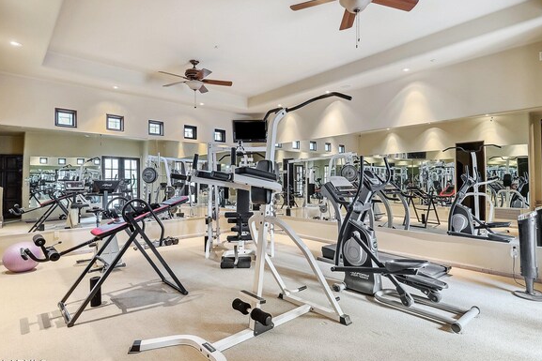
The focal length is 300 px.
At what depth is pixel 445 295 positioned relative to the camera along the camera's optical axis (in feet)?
10.6

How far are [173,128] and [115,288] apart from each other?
13.2ft

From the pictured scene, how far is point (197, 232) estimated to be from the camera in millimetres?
6838

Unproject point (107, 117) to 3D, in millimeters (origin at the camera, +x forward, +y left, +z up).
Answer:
(5966, 3157, 1216)

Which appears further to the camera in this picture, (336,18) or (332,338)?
(336,18)

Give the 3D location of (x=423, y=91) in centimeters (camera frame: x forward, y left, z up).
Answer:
(482, -246, 144)

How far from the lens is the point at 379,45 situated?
4563mm

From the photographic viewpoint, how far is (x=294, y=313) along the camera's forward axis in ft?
9.03

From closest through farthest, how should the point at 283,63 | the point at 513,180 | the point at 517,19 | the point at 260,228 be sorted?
1. the point at 260,228
2. the point at 517,19
3. the point at 513,180
4. the point at 283,63

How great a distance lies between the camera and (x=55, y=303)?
320 centimetres

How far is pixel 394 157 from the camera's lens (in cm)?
527

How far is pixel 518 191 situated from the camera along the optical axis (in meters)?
4.04

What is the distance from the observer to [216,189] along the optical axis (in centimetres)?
517

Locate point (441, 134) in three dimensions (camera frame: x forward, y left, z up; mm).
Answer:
(4699, -2698, 724)

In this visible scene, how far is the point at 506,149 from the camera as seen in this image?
414cm

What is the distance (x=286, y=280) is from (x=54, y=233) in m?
4.17

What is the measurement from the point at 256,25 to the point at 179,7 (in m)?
0.98

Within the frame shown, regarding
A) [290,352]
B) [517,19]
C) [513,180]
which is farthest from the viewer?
[513,180]

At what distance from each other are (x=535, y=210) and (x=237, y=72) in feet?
16.5

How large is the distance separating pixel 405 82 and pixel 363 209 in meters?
2.86

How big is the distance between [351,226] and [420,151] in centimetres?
252

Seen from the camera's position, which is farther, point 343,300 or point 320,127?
point 320,127

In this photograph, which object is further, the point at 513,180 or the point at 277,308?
the point at 513,180
